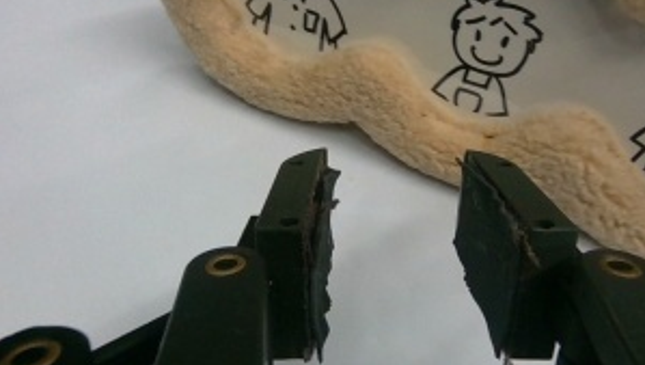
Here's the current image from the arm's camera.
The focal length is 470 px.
- The point at (471, 134) is how far from the camera? Answer in a sentence.
- The point at (471, 134) lies at roughly 18.9 centimetres from the camera.
- The point at (264, 271) is how far from the camera? Answer in a sentence.
- The point at (264, 271) lies at roughly 7.2 centimetres from the camera.
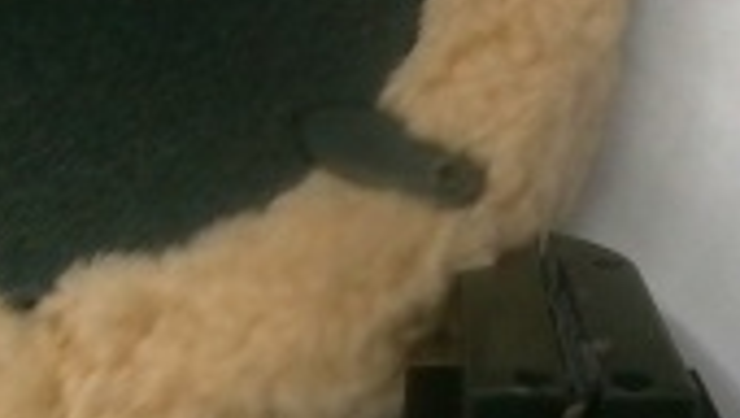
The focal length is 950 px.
- The point at (298, 167) is how far from the camera? Answer in a sentence.
- The point at (298, 167) lies at roughly 10.7 centimetres from the camera.
- The point at (346, 89) is how far from the camera? Answer in a sentence.
- The point at (346, 89) lies at roughly 11.2 centimetres from the camera.
